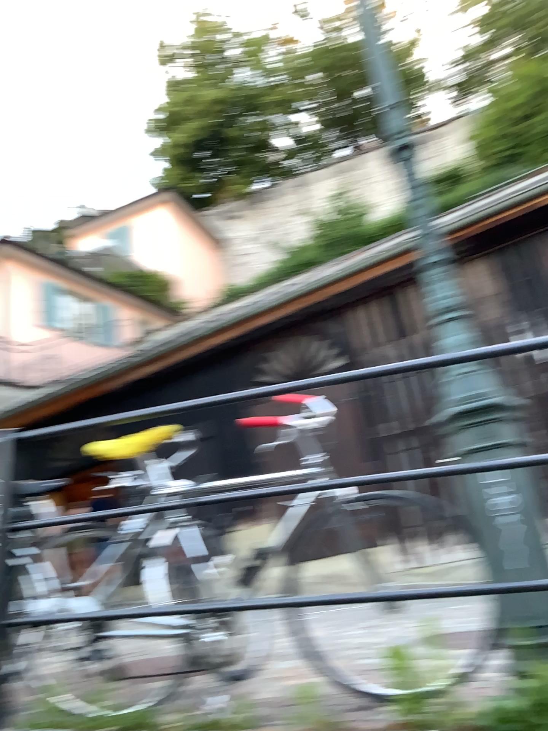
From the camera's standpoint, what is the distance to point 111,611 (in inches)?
80.6

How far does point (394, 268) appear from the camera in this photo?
2.20 meters

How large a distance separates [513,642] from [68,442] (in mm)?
1500

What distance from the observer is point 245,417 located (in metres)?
1.84

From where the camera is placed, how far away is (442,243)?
210 cm

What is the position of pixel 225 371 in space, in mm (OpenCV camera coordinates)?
(-162, 46, 2088)

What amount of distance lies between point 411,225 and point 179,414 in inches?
41.9

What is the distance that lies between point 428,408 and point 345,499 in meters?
0.38

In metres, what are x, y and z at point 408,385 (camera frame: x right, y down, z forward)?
(0.42, 0.09, 1.90)

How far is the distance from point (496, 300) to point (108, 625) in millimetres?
1697

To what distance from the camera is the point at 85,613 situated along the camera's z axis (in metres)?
2.12

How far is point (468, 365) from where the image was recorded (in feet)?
6.16

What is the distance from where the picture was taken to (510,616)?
1.71 meters

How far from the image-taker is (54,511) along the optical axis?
1995 millimetres

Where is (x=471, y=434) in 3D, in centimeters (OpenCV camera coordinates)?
(60, 23, 185)

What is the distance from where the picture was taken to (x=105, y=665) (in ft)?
9.46

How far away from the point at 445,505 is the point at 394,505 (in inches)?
6.1
